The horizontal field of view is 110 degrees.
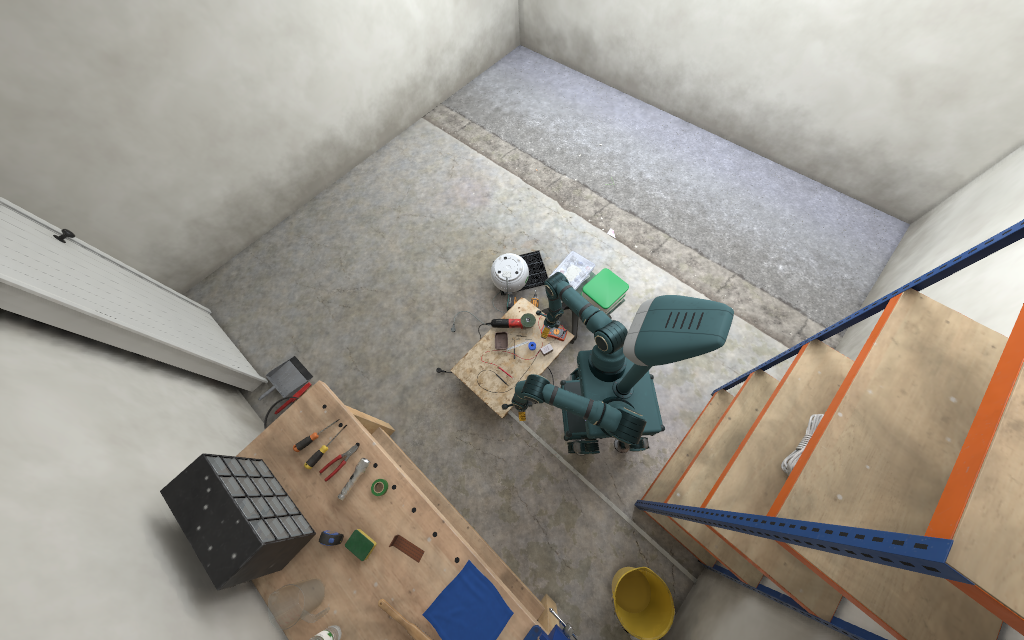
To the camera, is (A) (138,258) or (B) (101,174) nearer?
(B) (101,174)

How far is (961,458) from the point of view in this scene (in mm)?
587

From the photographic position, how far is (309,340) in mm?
2724

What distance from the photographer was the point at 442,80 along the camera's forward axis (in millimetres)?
3610

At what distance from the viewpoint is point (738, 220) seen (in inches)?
114.81

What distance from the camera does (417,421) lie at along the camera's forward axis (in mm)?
2421

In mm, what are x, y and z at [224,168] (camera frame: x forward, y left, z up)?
(2667, 2103, 1108)

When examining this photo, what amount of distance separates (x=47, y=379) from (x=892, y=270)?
14.889 feet

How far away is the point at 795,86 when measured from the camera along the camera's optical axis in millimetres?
2677

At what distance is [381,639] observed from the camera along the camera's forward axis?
1.246 meters

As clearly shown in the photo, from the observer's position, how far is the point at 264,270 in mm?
3021

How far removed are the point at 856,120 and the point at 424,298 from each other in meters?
3.358

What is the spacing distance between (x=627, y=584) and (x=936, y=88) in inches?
136.20

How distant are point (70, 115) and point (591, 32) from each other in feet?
12.518

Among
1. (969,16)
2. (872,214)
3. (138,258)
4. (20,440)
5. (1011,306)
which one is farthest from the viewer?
(872,214)

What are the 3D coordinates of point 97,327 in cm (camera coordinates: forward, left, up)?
(164.7, 187.2, -3.4)

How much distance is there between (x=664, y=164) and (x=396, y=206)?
2391mm

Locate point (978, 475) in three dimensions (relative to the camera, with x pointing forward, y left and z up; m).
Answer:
(0.548, -0.701, -0.234)

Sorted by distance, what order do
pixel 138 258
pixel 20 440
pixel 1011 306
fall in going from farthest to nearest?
pixel 138 258 → pixel 1011 306 → pixel 20 440

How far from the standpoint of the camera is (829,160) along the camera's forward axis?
9.380ft

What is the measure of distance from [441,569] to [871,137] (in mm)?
3784

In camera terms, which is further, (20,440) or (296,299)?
(296,299)

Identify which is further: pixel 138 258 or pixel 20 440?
pixel 138 258
